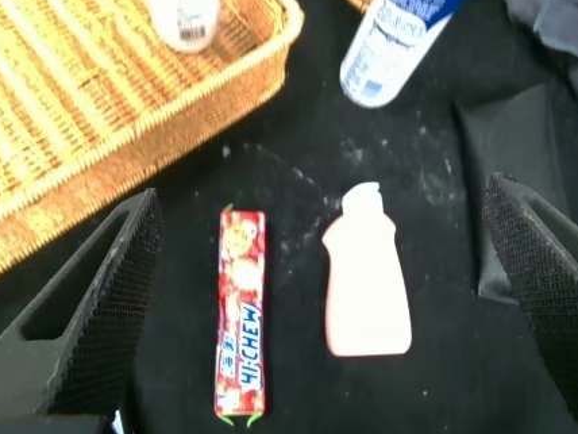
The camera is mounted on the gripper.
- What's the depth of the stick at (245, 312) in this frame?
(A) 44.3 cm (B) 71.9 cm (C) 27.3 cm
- (C)
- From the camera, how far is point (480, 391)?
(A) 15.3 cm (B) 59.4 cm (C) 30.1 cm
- (C)
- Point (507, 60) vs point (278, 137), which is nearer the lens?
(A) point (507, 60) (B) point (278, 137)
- (B)
